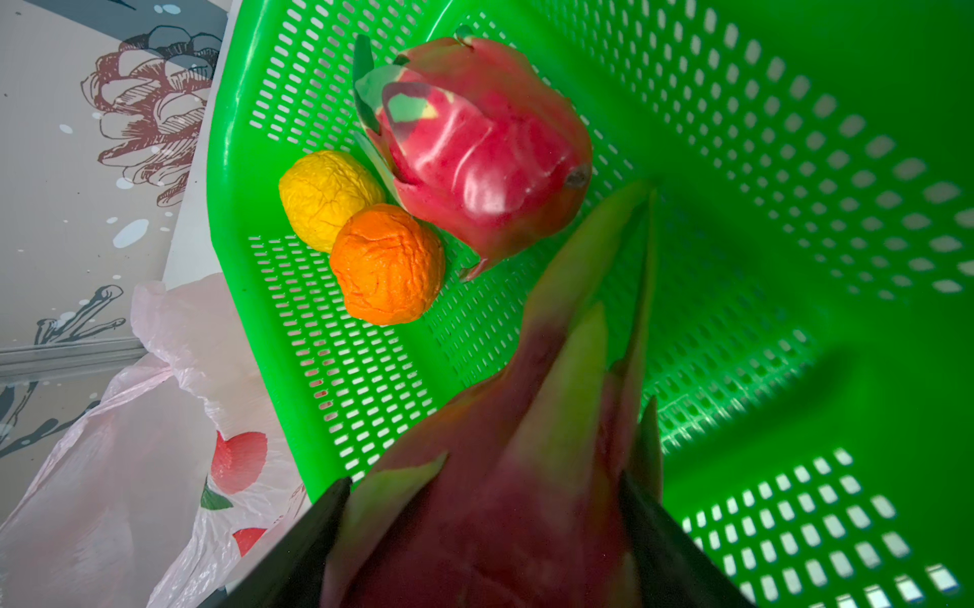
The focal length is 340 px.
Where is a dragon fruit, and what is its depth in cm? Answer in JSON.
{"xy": [482, 142], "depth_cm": 12.2}
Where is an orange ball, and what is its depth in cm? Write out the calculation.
Pixel: (387, 262)
Endpoints: (334, 246), (441, 286)
Size in pixels = √((441 − 334)² + (286 − 246)²) = 114 px
Actual size ≈ 6.8 cm
Depth = focal length × actual size ÷ size in pixels = 340 × 6.8 ÷ 114 = 20.3 cm
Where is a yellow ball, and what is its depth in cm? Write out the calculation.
Pixel: (326, 186)
Endpoints: (292, 226), (359, 164)
Size in pixels = √((359 − 292)² + (226 − 164)²) = 91 px
Actual size ≈ 6.2 cm
Depth = focal length × actual size ÷ size in pixels = 340 × 6.2 ÷ 91 = 23.2 cm
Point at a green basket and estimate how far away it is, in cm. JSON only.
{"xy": [793, 112], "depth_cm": 9.4}
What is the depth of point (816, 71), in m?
0.082
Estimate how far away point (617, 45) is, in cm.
14.5
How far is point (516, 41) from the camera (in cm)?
21.2
